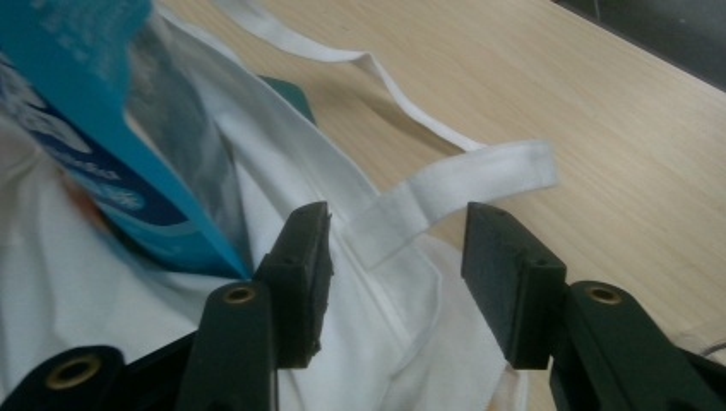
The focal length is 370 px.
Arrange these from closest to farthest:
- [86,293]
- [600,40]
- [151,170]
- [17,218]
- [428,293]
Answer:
[151,170] < [428,293] < [86,293] < [17,218] < [600,40]

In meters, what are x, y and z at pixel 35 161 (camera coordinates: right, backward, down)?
(-0.187, -0.212, -0.026)

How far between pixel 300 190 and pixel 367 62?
0.641 feet

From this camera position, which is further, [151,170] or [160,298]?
[160,298]

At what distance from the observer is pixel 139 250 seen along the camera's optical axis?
0.179 metres

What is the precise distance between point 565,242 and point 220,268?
0.210 meters

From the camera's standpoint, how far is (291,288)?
0.235ft

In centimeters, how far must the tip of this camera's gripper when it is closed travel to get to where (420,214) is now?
4.2

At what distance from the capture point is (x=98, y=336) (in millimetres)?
164

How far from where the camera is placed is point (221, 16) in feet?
1.231

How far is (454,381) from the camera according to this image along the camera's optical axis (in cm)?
15.6

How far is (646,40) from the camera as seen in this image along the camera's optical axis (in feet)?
5.043

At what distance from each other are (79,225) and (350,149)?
171 mm

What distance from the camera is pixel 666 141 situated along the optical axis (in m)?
0.290

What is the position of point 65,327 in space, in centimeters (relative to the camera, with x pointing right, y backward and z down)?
(-13.4, -16.7, 5.5)

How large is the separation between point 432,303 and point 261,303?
0.095 meters

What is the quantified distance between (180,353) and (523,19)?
424 millimetres

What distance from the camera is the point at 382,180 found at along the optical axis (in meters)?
0.264

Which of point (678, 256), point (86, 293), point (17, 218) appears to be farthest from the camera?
point (678, 256)

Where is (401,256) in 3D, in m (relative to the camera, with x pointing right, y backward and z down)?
(0.017, -0.158, 0.021)

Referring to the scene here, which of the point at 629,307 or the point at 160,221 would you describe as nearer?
the point at 629,307

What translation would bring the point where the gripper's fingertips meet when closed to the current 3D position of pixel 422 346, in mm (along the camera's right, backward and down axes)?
(13, -25, 44)

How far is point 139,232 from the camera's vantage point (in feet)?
0.518

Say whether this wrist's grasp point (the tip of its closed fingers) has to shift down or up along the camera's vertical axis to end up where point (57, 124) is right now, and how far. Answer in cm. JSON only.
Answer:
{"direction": "up", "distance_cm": 3.3}

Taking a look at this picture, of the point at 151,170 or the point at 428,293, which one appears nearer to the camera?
the point at 151,170

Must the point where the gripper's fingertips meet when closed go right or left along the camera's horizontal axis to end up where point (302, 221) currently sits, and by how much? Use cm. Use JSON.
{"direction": "left", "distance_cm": 2.3}

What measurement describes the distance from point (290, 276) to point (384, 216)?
91 mm
